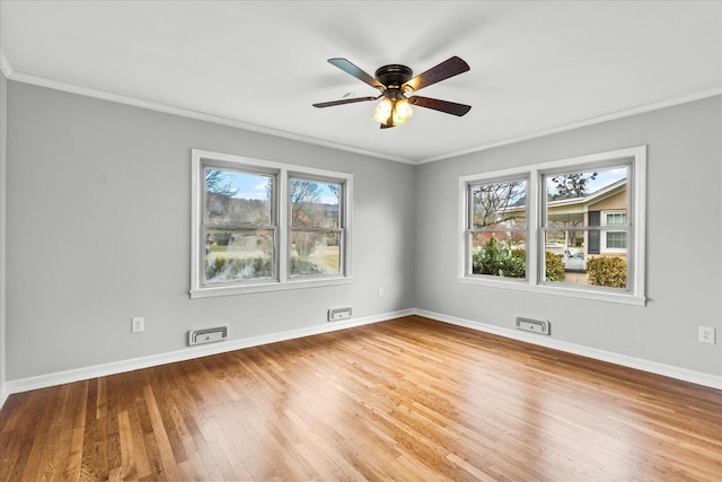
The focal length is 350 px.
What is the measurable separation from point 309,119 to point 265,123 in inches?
21.7

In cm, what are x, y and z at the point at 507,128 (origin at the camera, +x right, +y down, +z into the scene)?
(171, -132, 405)

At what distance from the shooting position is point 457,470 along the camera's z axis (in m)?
1.92

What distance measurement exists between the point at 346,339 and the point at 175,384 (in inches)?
77.9

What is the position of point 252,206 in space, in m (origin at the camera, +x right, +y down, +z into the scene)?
(-1.31, -0.42, 4.18)

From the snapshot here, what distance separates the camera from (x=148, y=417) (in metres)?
2.45

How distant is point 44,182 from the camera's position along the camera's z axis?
9.52 feet

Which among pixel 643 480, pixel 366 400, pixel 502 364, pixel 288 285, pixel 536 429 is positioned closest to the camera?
pixel 643 480

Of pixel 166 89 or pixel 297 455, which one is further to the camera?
pixel 166 89

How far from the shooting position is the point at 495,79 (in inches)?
112

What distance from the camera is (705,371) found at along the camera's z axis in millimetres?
3064

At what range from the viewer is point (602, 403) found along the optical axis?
270cm

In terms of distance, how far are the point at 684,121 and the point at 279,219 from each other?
13.8ft

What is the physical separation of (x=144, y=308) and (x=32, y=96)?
2.01 m

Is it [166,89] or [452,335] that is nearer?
[166,89]

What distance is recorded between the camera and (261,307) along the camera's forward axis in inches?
163

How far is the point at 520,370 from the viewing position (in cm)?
335

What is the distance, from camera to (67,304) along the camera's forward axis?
3.00 metres

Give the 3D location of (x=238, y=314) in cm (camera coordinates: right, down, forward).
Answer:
(-140, 84, 396)

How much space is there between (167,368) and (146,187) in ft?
5.76

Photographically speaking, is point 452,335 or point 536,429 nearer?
point 536,429

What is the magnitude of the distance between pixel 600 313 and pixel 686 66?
7.76 feet

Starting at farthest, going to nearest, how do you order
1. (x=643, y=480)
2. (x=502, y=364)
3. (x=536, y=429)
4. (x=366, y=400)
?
(x=502, y=364) → (x=366, y=400) → (x=536, y=429) → (x=643, y=480)
